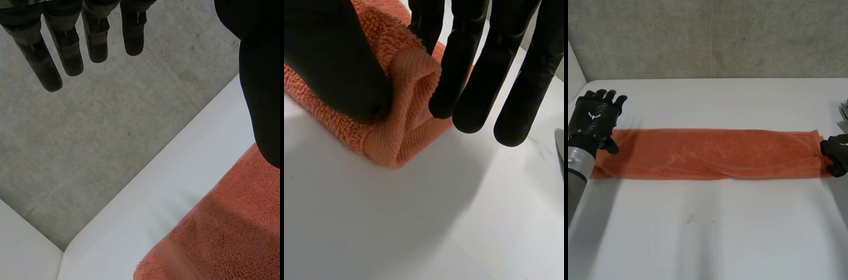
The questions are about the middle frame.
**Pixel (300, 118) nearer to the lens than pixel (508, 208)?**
yes

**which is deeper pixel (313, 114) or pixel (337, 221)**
pixel (313, 114)

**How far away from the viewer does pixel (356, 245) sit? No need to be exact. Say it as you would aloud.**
ninety-seven millimetres

